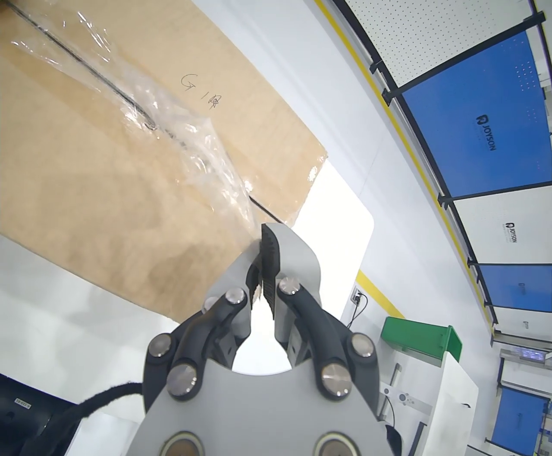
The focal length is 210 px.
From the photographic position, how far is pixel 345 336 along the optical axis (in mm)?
72

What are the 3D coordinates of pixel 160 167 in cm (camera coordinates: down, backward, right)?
(-4.3, -15.7, -8.5)

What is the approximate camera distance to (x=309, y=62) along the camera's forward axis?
142.8 cm

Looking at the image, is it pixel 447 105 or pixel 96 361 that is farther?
pixel 447 105

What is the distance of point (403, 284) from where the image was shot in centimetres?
179.0

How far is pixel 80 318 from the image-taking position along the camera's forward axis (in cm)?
24.1

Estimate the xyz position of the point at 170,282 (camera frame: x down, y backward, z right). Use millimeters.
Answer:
(43, -154, -76)

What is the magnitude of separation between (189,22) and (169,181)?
0.515ft

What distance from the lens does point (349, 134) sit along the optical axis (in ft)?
5.194

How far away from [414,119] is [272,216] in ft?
8.198

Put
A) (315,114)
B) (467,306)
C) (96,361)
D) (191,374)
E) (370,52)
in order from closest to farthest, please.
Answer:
(191,374) → (96,361) → (315,114) → (370,52) → (467,306)

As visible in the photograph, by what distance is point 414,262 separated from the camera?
6.408 ft

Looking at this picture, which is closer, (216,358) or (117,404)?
(216,358)

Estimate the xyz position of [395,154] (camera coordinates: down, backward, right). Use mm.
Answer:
(-681, -1962, 1190)

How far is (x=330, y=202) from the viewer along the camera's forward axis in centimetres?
49.4

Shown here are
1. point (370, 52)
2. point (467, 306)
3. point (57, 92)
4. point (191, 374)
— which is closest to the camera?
point (191, 374)

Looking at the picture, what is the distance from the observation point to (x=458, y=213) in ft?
8.182

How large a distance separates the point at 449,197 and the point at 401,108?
1.275 metres

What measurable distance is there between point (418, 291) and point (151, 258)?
2387 mm

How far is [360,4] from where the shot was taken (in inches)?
59.07

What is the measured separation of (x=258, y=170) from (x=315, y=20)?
210.4 centimetres

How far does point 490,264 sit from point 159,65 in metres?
4.165

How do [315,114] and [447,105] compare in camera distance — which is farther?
[447,105]
